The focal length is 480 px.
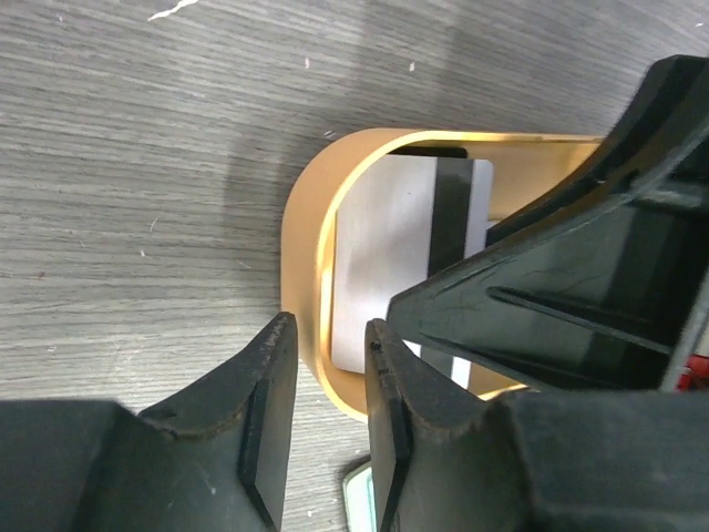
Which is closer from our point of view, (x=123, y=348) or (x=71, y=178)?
(x=71, y=178)

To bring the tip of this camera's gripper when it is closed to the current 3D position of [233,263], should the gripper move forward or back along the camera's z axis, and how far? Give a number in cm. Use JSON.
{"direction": "forward", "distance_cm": 2.2}

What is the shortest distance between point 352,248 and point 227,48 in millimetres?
77

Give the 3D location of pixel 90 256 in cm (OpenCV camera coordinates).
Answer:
(-8.4, -0.3, 14.9)

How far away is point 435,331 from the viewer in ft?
0.505

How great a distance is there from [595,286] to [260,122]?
0.117 m

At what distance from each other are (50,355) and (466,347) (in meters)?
0.135

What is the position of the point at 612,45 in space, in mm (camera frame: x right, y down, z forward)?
(119, -102, 225)

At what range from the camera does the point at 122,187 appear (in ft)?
0.485

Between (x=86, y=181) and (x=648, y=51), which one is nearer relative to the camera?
(x=86, y=181)

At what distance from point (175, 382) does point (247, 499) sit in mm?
118

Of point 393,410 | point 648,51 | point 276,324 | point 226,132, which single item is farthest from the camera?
point 648,51

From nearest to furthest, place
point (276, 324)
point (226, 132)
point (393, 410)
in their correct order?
point (393, 410) < point (276, 324) < point (226, 132)

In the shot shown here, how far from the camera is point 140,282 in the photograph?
158mm

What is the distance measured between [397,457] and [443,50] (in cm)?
16.4

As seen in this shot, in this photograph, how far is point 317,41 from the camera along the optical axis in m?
0.163

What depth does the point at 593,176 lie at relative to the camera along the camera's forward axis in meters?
0.154

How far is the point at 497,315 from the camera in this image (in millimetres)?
147

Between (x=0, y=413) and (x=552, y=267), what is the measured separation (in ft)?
0.442

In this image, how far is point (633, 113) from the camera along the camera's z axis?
0.153m

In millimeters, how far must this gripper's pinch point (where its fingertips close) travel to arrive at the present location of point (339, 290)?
26

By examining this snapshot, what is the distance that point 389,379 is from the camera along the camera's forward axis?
0.093 m

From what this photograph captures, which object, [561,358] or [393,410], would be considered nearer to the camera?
[393,410]

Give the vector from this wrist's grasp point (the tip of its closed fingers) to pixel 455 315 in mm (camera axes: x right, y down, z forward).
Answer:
(40, -3, 2)

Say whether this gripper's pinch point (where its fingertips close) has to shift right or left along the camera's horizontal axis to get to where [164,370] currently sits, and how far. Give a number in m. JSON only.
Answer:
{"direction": "left", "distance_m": 0.061}

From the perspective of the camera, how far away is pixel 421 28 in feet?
0.588

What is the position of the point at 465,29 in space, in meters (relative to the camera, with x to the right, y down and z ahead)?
(0.043, -0.092, 0.188)
